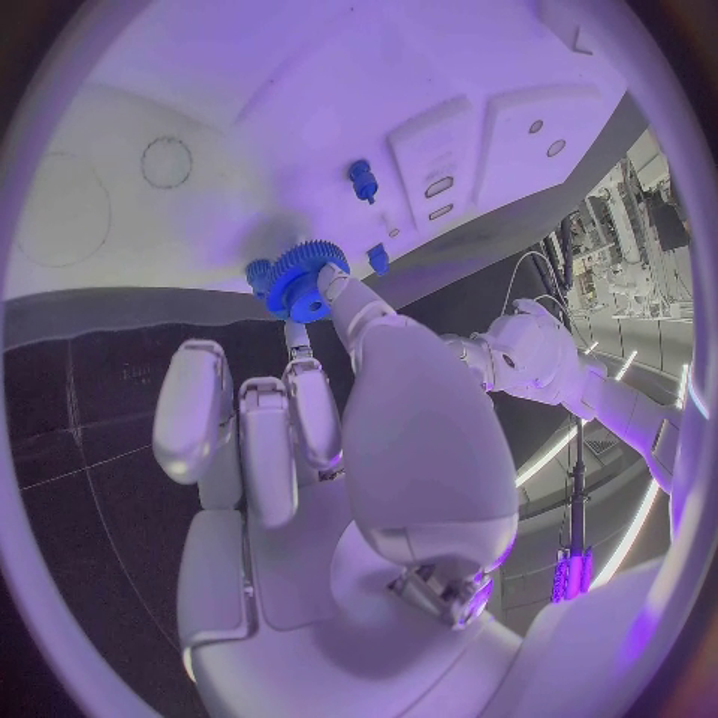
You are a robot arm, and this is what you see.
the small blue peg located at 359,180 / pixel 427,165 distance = 5 centimeters
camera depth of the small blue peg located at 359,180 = 10 centimeters
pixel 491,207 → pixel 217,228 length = 27 centimeters
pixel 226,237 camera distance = 11 centimeters
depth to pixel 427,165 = 10 centimeters
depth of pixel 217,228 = 10 centimeters
